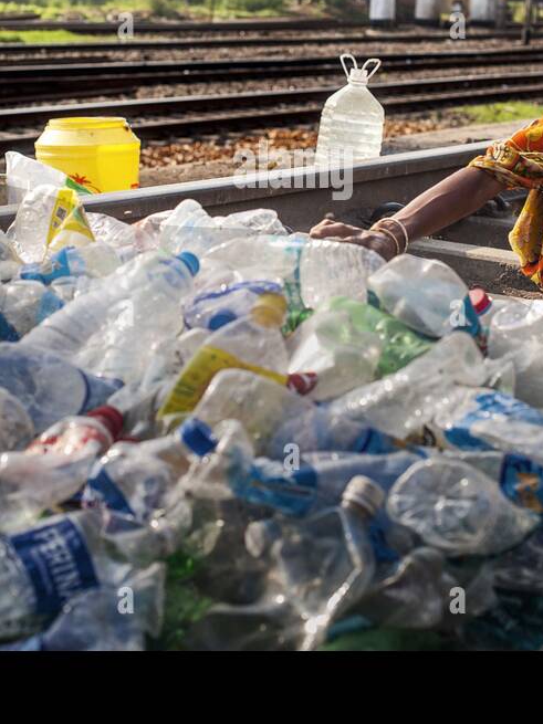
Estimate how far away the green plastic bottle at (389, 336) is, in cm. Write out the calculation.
Edge pixels: (341, 298), (391, 374)
True size ≈ 18.0 cm
Size in the image = sqrt((391 - 341)^2 + (374 - 298)^2) = 91 px
Focal length ≈ 1380 px
Distance = focal length * true size / size in the image = 1380 * 18.0 / 91 = 273.0 cm
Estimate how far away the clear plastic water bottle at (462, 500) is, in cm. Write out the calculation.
Edge pixels: (403, 473), (511, 548)
True size ≈ 20.7 cm
Size in the image = sqrt((511 - 403)^2 + (548 - 473)^2) = 131 px
Distance = focal length * true size / size in the image = 1380 * 20.7 / 131 = 218.1 cm
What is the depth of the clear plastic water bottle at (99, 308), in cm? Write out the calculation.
Edge pixels: (32, 343), (196, 257)
True size ≈ 38.9 cm
Size in the image = sqrt((196 - 32)^2 + (343 - 257)^2) = 185 px
Distance = focal length * true size / size in the image = 1380 * 38.9 / 185 = 290.2 cm
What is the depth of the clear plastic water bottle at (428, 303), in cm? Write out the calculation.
Edge pixels: (374, 272), (482, 340)
True size ≈ 26.2 cm
Size in the image = sqrt((482 - 374)^2 + (340 - 272)^2) = 128 px
Distance = focal length * true size / size in the image = 1380 * 26.2 / 128 = 282.5 cm
